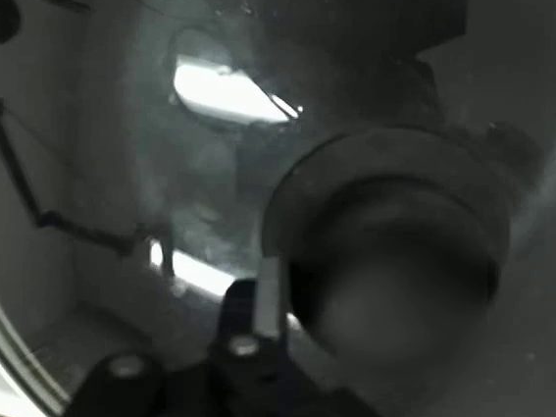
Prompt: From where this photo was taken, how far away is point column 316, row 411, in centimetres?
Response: 9.8 cm.

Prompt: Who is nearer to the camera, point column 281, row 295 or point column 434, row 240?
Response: Point column 281, row 295.

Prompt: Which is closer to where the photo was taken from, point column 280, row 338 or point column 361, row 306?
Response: Point column 280, row 338.

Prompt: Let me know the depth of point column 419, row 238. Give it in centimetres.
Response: 16.7 cm.

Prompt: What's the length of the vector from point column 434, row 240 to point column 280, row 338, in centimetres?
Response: 5.6 cm.

